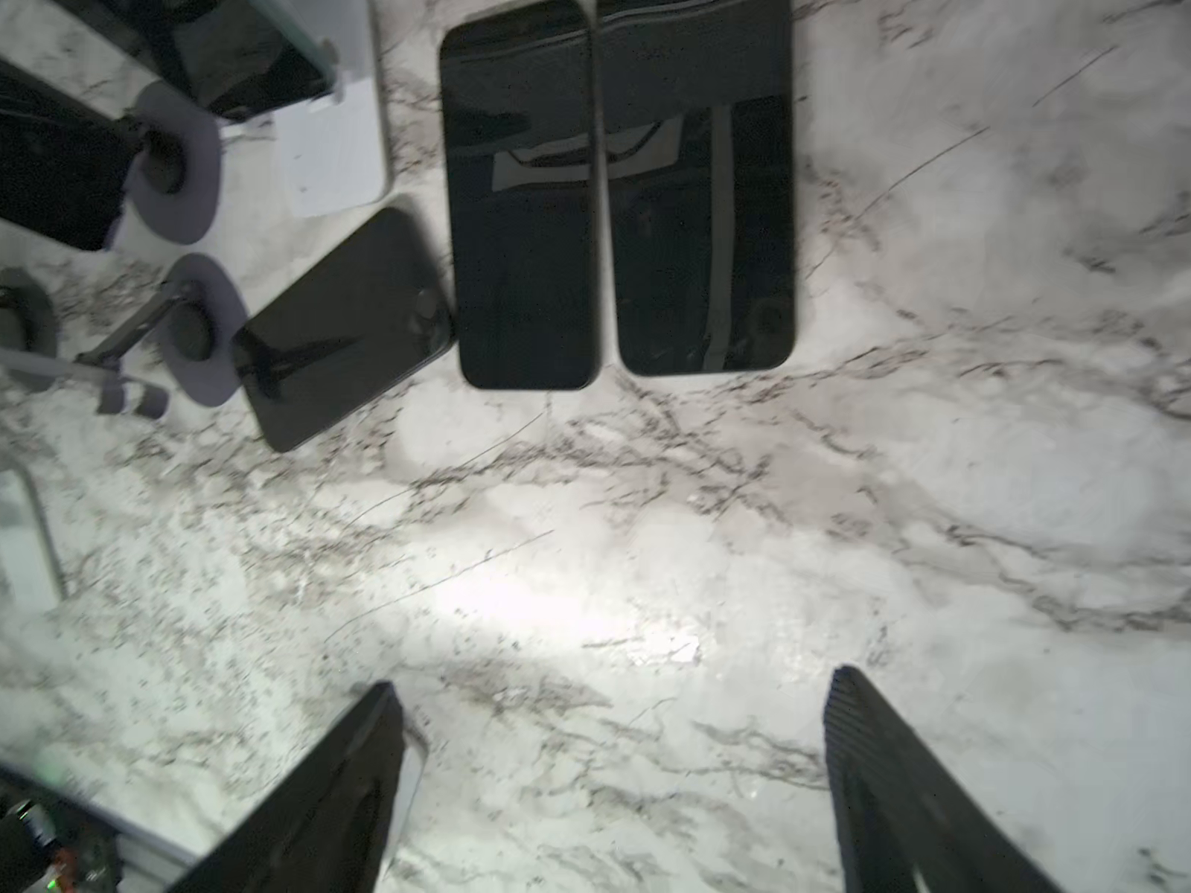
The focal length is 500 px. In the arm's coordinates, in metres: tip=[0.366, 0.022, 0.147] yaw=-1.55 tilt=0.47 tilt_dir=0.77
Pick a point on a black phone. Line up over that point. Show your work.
Black phone: at (516, 66)
Spot straight below the gripper: (676, 508)
Offset right in the picture ~ -0.069 m
Offset up in the picture ~ 0.176 m
Picture right, in the arm's axes = (cos(yaw), sin(yaw)) = (cos(-1.55), sin(-1.55)) = (0.021, -1.000)
Picture up, in the arm's axes = (-sin(yaw), cos(yaw)) = (1.000, 0.021)
Move = offset right * picture right + offset up * picture up = -0.069 * (0.021, -1.000) + 0.176 * (1.000, 0.021) = (0.175, 0.073) m
Target = tip + move = (0.366, 0.022) + (0.175, 0.073) = (0.541, 0.095) m
Length of the move = sqrt(0.175**2 + 0.073**2) = 0.190 m
Lined up before the move (within 0.02 m)? 0.190 >= 0.02, so no
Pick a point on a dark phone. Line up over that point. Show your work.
Dark phone: at (357, 324)
Spot straight below the gripper: (676, 508)
Offset right in the picture ~ -0.164 m
Offset up in the picture ~ 0.078 m
Picture right, in the arm's axes = (cos(yaw), sin(yaw)) = (cos(-1.55), sin(-1.55)) = (0.021, -1.000)
Picture up, in the arm's axes = (-sin(yaw), cos(yaw)) = (1.000, 0.021)
Move = offset right * picture right + offset up * picture up = -0.164 * (0.021, -1.000) + 0.078 * (1.000, 0.021) = (0.075, 0.166) m
Target = tip + move = (0.366, 0.022) + (0.075, 0.166) = (0.441, 0.188) m
Length of the move = sqrt(0.075**2 + 0.166**2) = 0.182 m
Lined up before the move (within 0.02 m)? 0.182 >= 0.02, so no
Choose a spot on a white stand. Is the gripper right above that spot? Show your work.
White stand: at (332, 146)
Spot straight below the gripper: (676, 508)
Offset right in the picture ~ -0.171 m
Offset up in the picture ~ 0.159 m
Picture right, in the arm's axes = (cos(yaw), sin(yaw)) = (cos(-1.55), sin(-1.55)) = (0.021, -1.000)
Picture up, in the arm's axes = (-sin(yaw), cos(yaw)) = (1.000, 0.021)
Move = offset right * picture right + offset up * picture up = -0.171 * (0.021, -1.000) + 0.159 * (1.000, 0.021) = (0.155, 0.174) m
Target = tip + move = (0.366, 0.022) + (0.155, 0.174) = (0.521, 0.196) m
Length of the move = sqrt(0.155**2 + 0.174**2) = 0.233 m
Lined up (within 0.02 m)? 0.233 >= 0.02, so no
